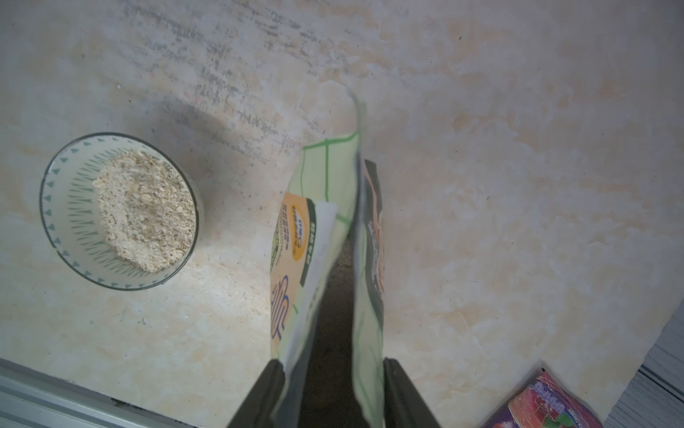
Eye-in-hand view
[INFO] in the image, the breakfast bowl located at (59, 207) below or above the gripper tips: above
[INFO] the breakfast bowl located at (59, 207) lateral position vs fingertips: left by 21.9 cm
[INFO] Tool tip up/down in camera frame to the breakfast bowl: up
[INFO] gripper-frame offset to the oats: left by 16.2 cm, up by 0.8 cm, forward by 12.0 cm
